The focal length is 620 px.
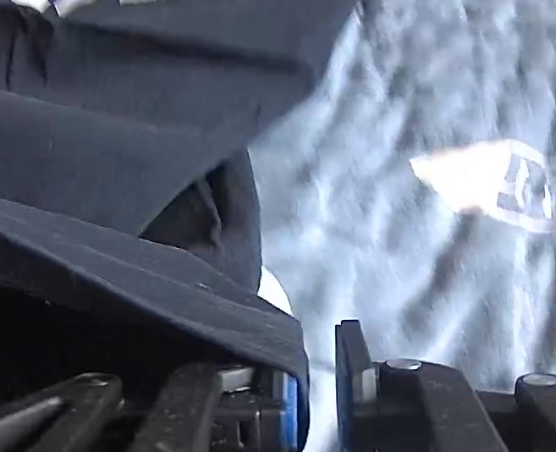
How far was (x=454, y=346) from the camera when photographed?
19.1cm

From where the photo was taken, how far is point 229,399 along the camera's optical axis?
3.97 inches

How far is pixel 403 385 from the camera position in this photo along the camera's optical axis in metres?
0.100

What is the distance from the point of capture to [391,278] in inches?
8.07

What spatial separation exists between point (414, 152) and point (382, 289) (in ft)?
0.206

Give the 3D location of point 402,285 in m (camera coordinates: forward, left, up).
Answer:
(0.203, -0.040, -0.020)

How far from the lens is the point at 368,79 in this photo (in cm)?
25.2

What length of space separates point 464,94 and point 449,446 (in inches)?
8.16

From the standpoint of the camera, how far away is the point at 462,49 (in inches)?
10.60

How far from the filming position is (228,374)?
10.3 centimetres

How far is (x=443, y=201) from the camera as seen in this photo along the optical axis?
0.226m

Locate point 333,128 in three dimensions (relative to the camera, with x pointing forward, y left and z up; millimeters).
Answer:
(238, -21, 37)

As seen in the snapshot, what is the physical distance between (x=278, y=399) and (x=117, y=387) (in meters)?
0.027

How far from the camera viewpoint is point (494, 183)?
0.232 metres

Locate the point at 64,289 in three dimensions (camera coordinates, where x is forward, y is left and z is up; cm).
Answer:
(10.9, 3.8, -1.2)
